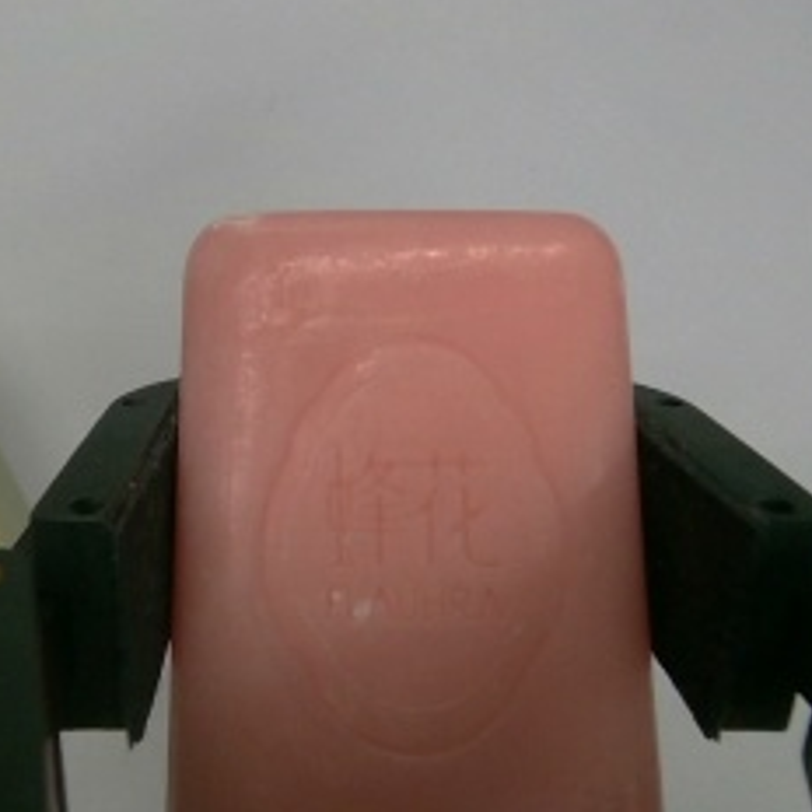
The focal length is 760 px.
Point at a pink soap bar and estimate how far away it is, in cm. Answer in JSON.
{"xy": [411, 659], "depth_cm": 7.6}
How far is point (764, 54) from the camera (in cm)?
24.1
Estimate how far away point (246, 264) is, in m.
0.083
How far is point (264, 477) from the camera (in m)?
0.079
